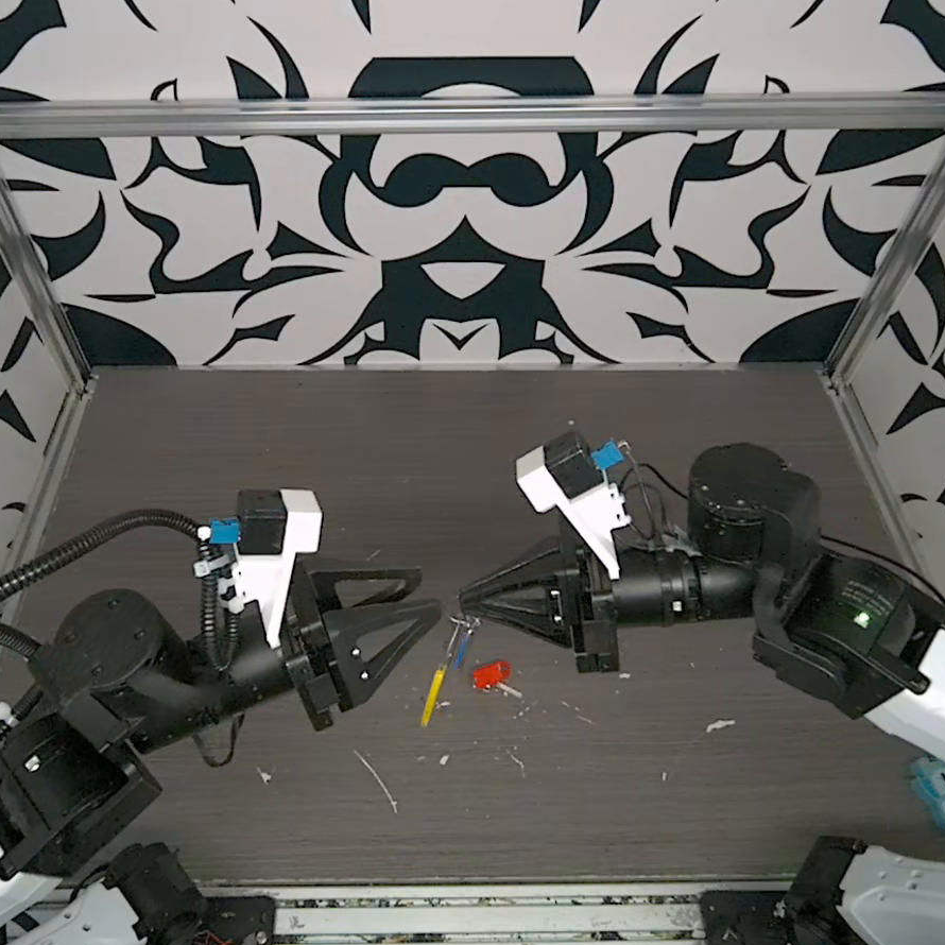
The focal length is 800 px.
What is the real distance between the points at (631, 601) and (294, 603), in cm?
21.4
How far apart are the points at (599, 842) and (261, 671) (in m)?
0.498
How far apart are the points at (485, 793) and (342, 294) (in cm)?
69.1
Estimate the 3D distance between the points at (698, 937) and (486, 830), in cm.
21.8
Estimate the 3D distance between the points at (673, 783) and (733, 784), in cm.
6.3
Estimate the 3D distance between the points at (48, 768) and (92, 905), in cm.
25.1
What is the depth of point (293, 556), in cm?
47.3
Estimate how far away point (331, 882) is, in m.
0.793
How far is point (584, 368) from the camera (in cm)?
127.5
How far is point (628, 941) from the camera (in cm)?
76.6
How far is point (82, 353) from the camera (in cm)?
124.8
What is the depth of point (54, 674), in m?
0.421
